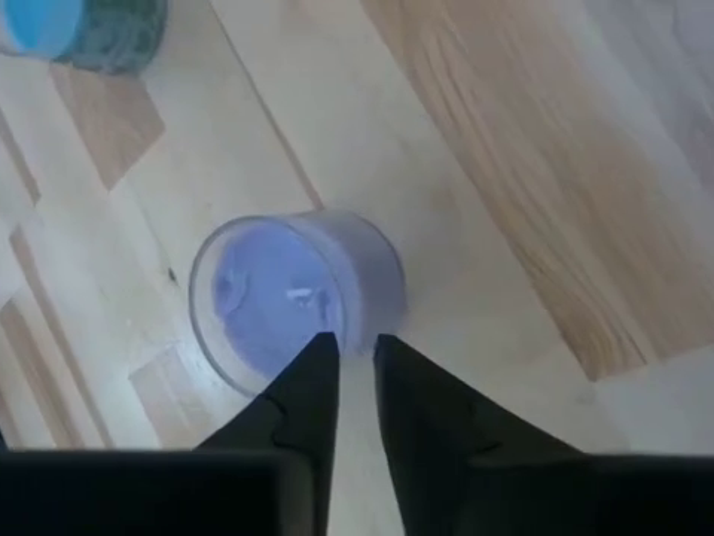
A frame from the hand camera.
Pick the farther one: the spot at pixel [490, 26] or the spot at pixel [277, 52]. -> the spot at pixel [277, 52]
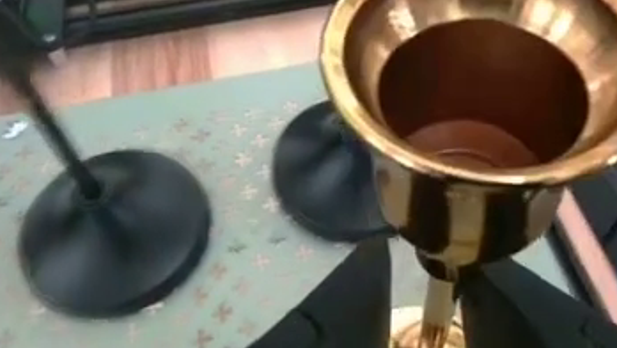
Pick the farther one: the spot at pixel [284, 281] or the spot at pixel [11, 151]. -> the spot at pixel [11, 151]
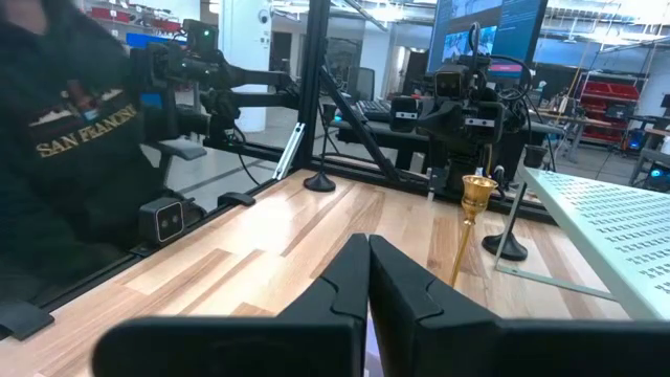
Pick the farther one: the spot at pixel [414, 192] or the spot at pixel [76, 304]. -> the spot at pixel [414, 192]
